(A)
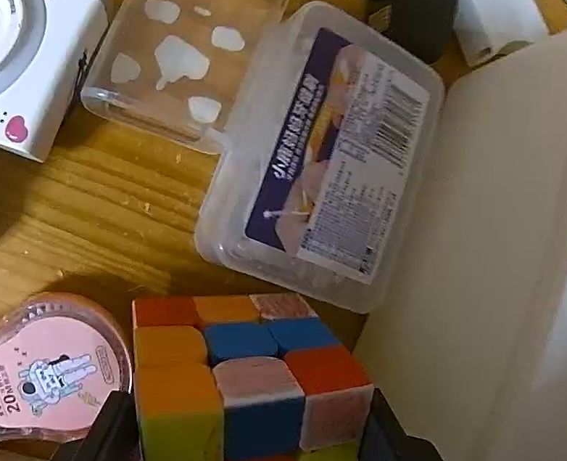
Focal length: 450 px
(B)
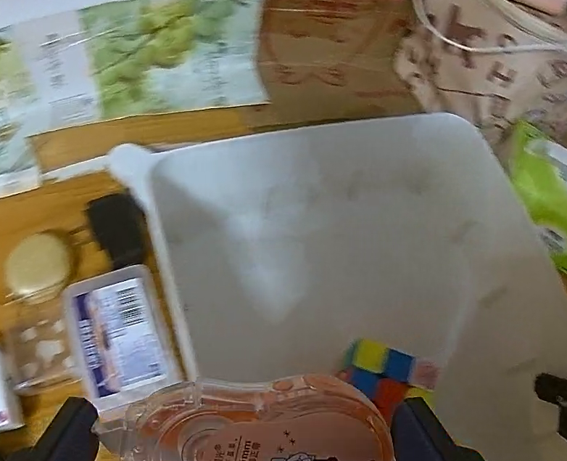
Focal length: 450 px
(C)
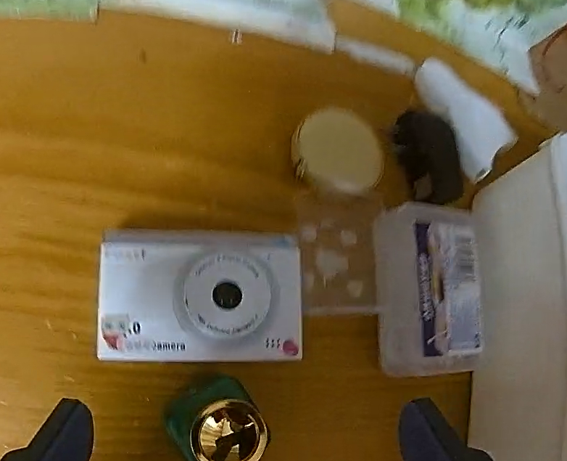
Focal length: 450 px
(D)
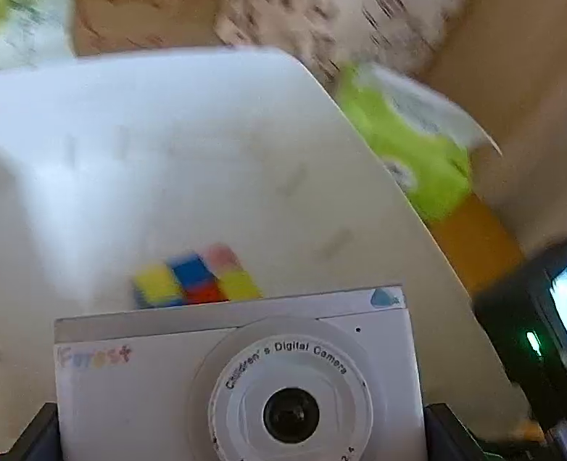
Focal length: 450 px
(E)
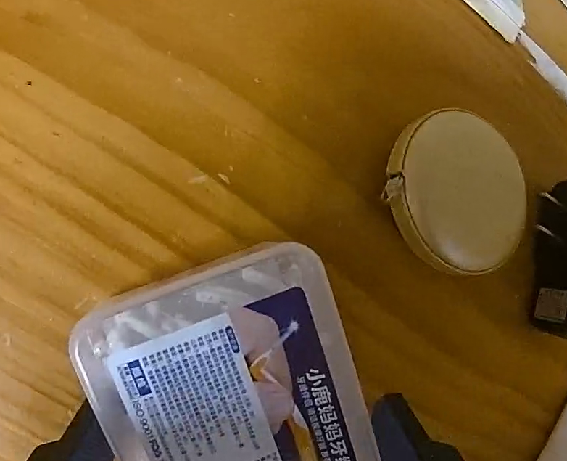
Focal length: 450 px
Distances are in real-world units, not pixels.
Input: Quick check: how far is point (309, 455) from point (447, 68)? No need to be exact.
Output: Estimated: 137 mm.
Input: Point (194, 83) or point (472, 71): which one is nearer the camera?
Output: It looks like point (194, 83) is nearer.
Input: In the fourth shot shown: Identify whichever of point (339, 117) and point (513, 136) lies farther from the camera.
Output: I'd go with point (513, 136).
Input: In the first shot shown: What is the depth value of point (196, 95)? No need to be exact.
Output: About 145 mm from the camera.
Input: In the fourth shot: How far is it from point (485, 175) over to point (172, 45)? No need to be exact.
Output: 352 mm or so.
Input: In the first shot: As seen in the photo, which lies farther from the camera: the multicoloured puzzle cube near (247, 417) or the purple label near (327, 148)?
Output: The purple label sits farther back.
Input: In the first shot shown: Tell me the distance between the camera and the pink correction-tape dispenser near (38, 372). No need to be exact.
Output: It's 115 mm away.
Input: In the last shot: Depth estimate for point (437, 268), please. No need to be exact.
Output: 135 mm from the camera.
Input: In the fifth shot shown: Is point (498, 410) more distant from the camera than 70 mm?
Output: Yes.
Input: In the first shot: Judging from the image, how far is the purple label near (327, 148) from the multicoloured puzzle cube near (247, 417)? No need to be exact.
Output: About 77 mm, straight-line.
